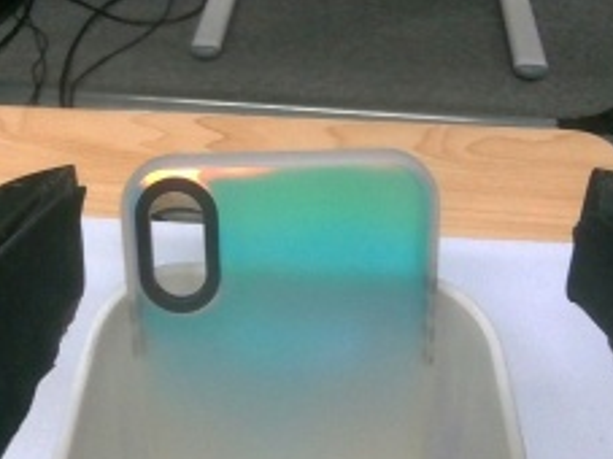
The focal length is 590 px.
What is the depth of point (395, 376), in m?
0.151
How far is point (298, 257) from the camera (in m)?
0.139
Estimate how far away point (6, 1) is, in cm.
155.3
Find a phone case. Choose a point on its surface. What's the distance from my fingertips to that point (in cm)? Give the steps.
Where the fingertips would meet: at (312, 200), depth ≈ 11.2 cm
Phone case: at (284, 349), depth ≈ 14.7 cm
Ahead = object depth − fingertip depth = 14.7 − 11.2 = 3.5 cm
Right of the fingertips ≈ -0.4 cm
Down from the fingertips ≈ 3.9 cm
Distance = √(ahead² + right² + down²) = √(3.5² + (-0.4)² + 3.9²) = 5.3 cm
